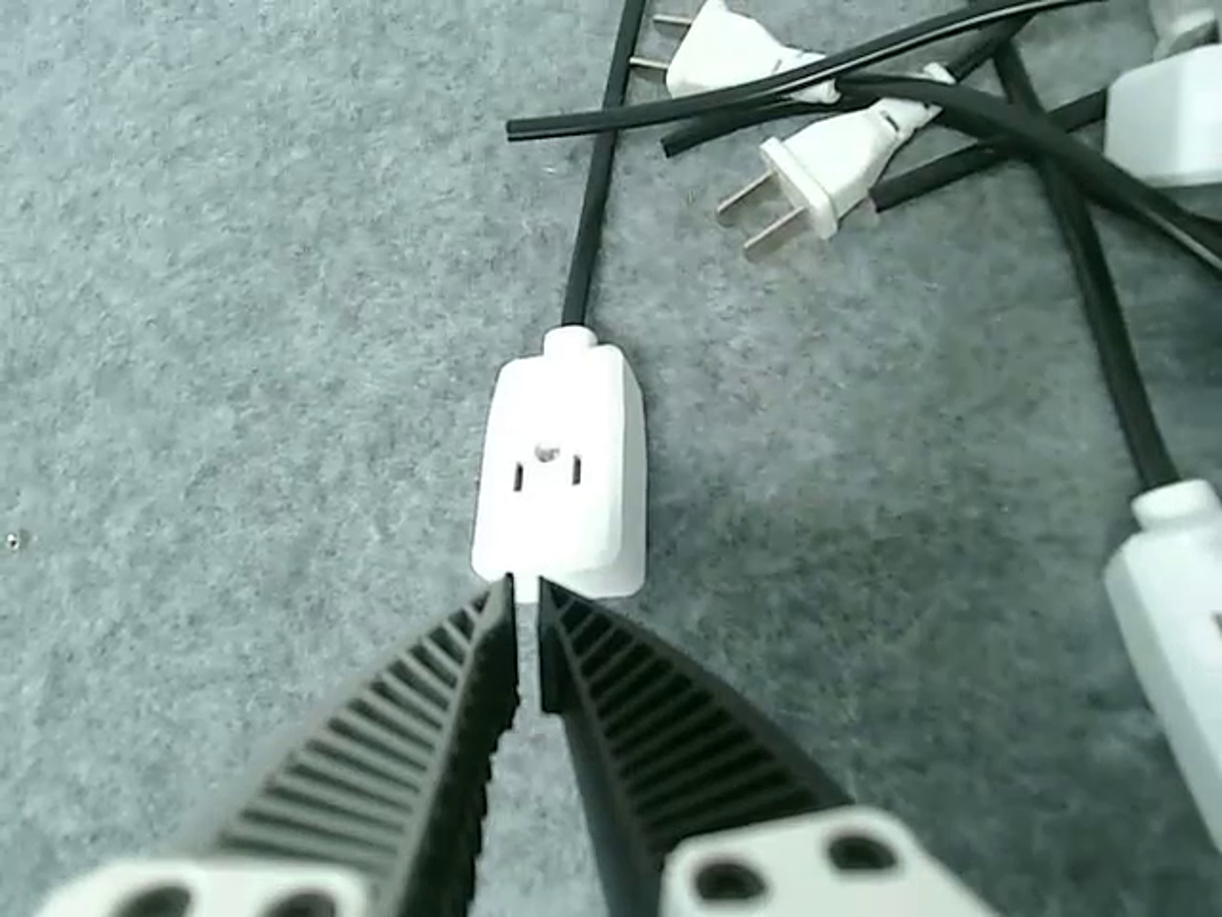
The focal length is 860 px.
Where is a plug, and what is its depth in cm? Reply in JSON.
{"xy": [562, 476], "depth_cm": 16.3}
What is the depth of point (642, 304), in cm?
19.5
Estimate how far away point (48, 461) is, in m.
0.24
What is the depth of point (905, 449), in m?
0.17
